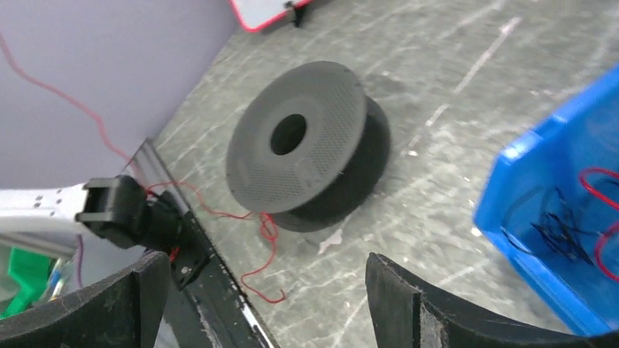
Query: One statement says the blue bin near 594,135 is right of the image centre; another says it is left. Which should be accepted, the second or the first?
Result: The first.
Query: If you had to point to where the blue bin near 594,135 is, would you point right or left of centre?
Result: Right.
